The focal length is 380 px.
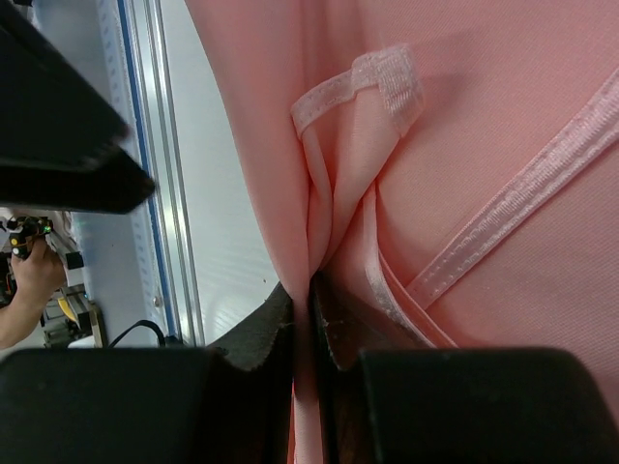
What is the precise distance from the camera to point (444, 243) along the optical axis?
0.339ft

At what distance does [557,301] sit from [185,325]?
0.886 feet

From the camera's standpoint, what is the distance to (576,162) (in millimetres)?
75

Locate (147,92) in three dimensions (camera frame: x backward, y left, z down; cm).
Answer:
(-26.8, 11.4, -10.1)

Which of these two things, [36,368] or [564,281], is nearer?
[36,368]

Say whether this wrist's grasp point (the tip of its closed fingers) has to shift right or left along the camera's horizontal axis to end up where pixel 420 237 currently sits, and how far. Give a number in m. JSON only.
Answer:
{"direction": "right", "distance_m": 0.034}

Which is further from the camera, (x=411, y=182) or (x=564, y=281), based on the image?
(x=411, y=182)

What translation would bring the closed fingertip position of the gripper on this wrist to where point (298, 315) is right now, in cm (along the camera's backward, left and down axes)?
(2.6, 0.1, 0.6)

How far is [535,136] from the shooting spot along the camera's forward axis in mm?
81

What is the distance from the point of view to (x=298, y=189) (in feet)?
0.416

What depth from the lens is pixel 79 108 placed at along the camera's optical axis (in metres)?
0.069

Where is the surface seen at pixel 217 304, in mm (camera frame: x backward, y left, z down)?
(-242, 58, 46)

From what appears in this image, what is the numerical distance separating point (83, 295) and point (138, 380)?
845 mm

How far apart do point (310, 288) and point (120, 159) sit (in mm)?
72

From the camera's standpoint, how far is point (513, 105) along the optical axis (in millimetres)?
84

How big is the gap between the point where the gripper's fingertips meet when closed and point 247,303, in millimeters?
69

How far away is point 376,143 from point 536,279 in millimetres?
53

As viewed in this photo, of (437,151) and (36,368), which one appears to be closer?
(36,368)

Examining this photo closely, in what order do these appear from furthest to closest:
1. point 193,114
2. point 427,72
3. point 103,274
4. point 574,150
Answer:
point 103,274 > point 193,114 > point 427,72 > point 574,150

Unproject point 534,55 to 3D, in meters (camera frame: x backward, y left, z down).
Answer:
(-0.079, -0.048, -0.037)

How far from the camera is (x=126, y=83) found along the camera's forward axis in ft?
0.984

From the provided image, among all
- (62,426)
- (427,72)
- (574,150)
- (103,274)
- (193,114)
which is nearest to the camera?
(62,426)

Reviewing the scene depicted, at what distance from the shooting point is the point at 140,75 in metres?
0.271

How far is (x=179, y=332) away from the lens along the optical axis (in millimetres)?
314

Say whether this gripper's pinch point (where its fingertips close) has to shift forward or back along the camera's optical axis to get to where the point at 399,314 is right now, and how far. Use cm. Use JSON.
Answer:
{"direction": "back", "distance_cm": 3.8}

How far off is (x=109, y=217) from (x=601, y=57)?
46.2cm

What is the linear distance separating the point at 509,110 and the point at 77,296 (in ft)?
2.782
